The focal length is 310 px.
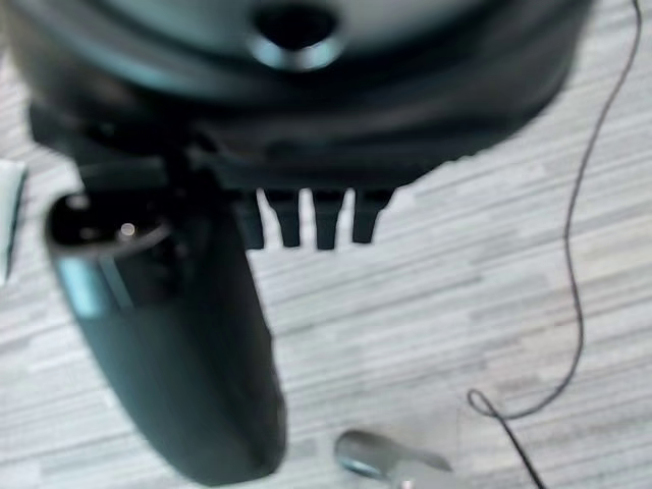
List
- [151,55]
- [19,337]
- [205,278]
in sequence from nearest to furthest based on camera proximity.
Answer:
[151,55], [205,278], [19,337]

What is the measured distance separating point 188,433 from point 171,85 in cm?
7.6

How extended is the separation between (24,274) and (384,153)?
1258 mm

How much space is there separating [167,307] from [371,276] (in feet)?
2.020

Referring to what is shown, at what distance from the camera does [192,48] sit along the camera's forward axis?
1.75 inches

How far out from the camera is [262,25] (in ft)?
0.141

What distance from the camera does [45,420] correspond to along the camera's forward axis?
754mm

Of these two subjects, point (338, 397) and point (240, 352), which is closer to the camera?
point (240, 352)

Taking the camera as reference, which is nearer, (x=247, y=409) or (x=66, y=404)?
(x=247, y=409)

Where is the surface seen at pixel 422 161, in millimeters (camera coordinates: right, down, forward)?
(21, -20, 66)

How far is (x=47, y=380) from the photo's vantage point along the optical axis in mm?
787

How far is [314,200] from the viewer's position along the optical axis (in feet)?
0.374

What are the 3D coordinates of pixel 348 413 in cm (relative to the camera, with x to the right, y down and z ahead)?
(4.7, 31.1, 60.0)

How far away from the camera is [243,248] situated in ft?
0.256

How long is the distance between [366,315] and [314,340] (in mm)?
123

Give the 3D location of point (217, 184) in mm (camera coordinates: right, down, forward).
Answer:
(-25, -16, 72)

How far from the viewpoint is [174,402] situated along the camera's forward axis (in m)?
0.070

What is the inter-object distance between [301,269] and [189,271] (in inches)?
25.21

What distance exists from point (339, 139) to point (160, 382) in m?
0.063

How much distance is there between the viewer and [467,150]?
0.062m

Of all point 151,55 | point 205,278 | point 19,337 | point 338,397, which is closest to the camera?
point 151,55

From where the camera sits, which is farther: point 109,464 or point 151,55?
point 109,464

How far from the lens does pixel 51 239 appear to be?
0.060 m
